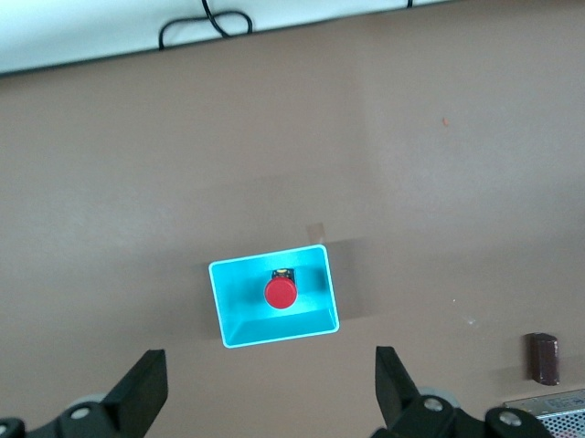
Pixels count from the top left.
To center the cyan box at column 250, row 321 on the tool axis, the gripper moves 5 cm left and 10 cm down.
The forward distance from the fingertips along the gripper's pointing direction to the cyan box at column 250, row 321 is 32 cm.
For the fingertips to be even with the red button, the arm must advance 25 cm.
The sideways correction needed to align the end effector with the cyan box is 5 cm left.
